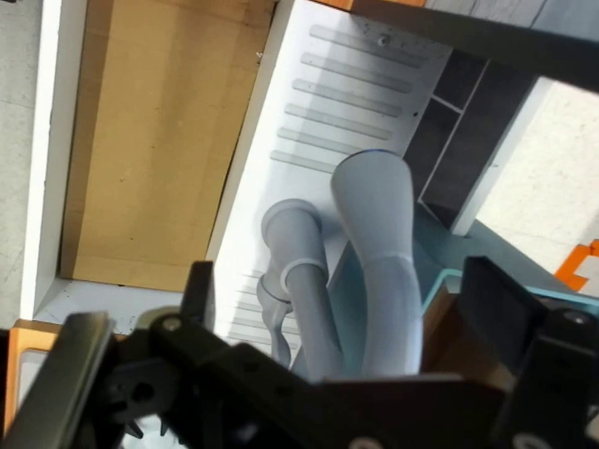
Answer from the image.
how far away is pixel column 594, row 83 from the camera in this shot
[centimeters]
12.4 cm.
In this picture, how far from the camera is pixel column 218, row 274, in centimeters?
39.9 cm.
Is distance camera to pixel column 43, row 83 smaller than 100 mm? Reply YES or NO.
NO.
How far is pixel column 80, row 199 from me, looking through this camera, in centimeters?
43.2 cm.
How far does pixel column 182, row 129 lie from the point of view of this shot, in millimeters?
428 mm.
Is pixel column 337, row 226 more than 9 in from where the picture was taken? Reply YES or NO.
YES.
